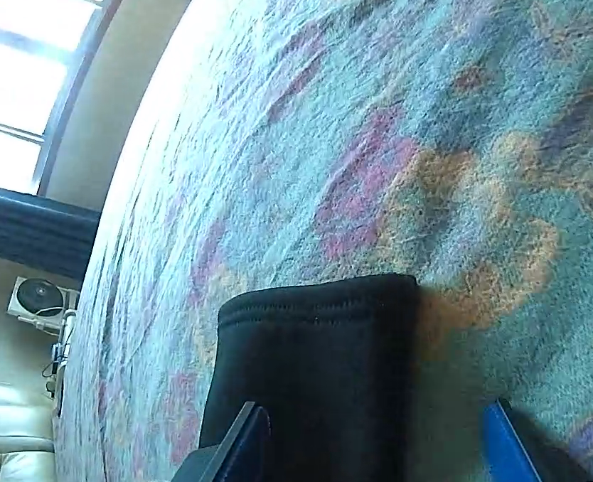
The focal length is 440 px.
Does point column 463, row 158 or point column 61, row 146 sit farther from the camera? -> Point column 61, row 146.
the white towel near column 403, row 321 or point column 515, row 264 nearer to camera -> This photo doesn't show any white towel.
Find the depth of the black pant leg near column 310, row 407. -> About 0.115 m.
